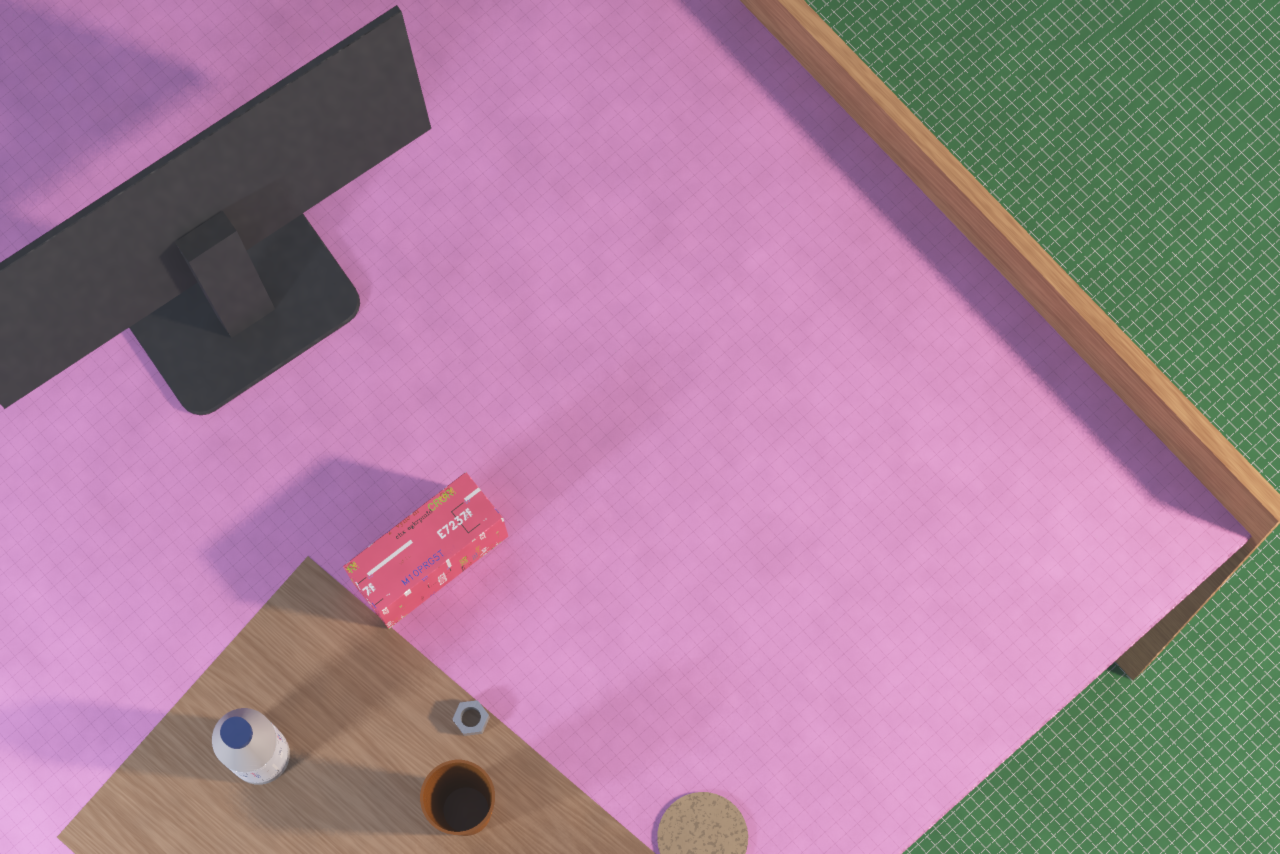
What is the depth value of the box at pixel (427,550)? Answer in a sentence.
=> The distance from the camera to the box at pixel (427,550) is 2.96 metres.
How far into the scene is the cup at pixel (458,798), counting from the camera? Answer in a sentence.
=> The depth at the cup at pixel (458,798) is 2.99 metres.
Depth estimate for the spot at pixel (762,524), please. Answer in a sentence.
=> Along the camera's viewing axis, the spot at pixel (762,524) is 3.05 metres out.
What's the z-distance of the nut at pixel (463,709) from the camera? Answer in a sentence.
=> The depth of the nut at pixel (463,709) is 2.99 metres.
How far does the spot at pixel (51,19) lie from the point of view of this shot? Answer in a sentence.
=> The spot at pixel (51,19) has a depth from the camera of 3.20 metres.
